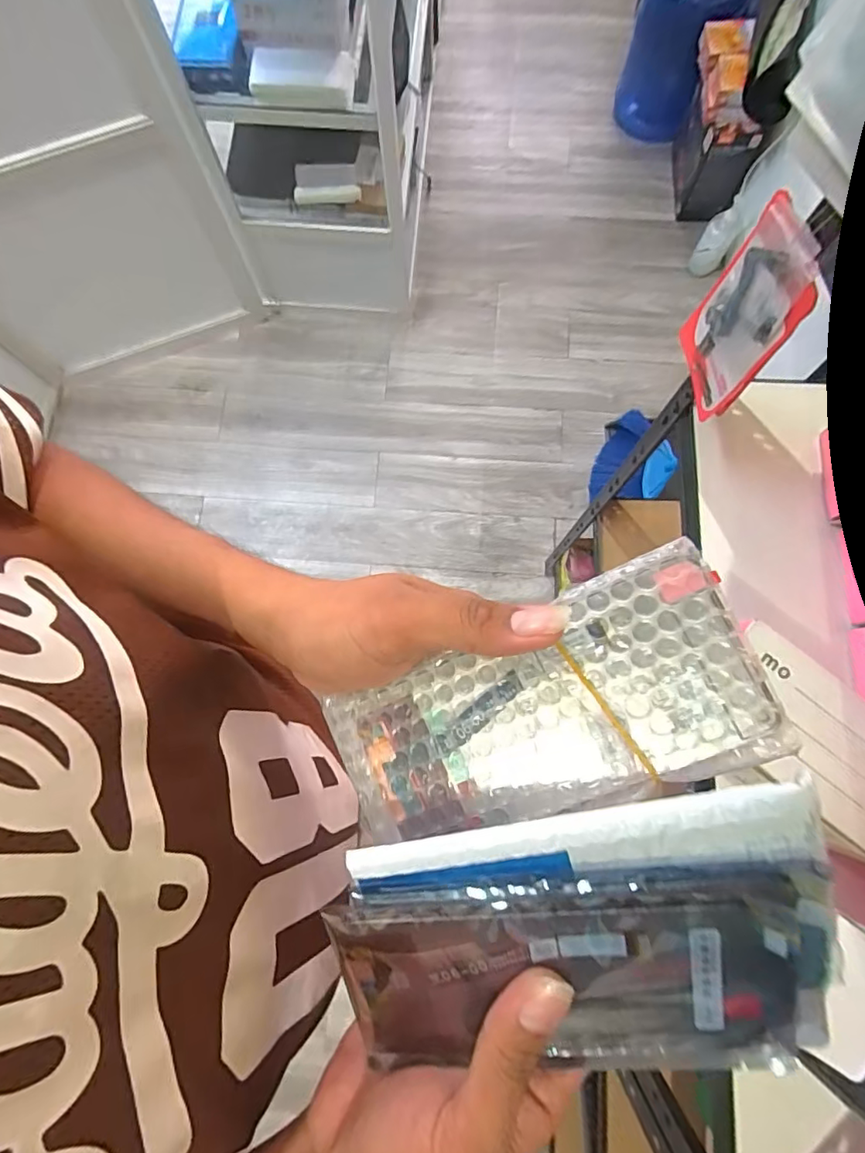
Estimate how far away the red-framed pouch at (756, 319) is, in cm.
45.2
